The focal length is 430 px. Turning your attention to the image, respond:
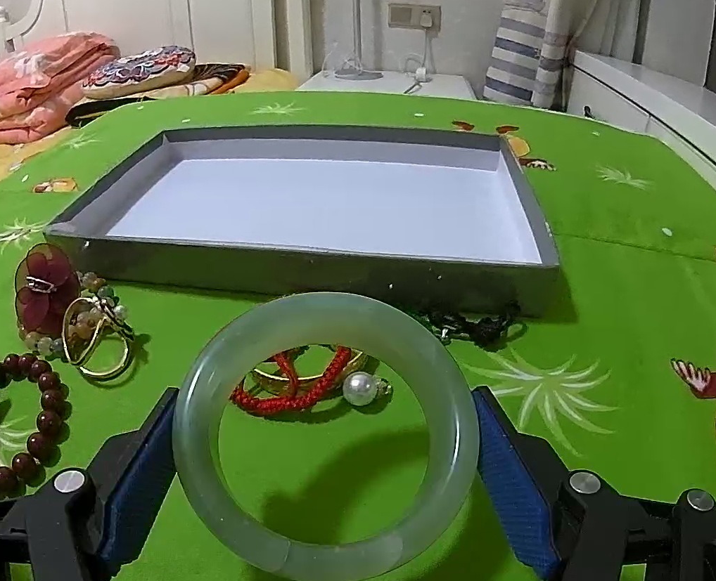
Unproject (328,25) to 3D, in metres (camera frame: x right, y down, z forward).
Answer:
(-0.086, -0.905, 1.286)

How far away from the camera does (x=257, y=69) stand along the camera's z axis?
137.7 centimetres

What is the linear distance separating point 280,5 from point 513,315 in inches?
57.71

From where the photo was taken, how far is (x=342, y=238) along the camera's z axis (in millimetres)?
258

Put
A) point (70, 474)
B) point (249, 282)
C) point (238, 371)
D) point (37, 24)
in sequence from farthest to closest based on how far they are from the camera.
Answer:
point (37, 24) → point (249, 282) → point (238, 371) → point (70, 474)

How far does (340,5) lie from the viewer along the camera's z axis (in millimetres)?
1234

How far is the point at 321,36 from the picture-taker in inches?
51.73

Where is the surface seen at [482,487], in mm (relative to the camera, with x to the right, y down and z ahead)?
(46, 72, 143)

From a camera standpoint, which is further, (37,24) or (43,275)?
(37,24)

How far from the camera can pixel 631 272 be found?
0.239 meters

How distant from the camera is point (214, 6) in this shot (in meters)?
1.240

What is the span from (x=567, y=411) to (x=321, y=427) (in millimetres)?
104

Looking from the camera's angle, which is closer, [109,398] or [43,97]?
[109,398]

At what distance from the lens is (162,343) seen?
0.637ft

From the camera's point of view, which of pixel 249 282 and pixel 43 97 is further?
pixel 43 97

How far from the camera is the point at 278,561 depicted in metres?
0.083

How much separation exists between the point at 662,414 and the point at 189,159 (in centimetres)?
39.1

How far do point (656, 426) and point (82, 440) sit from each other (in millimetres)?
251

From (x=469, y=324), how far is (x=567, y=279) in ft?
0.268

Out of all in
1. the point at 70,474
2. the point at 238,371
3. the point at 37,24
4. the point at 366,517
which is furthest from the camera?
the point at 37,24

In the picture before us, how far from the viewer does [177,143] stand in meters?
0.347

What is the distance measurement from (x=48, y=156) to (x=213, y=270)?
0.394 m

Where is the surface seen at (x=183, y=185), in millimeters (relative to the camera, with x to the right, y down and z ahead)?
(-137, -83, 317)
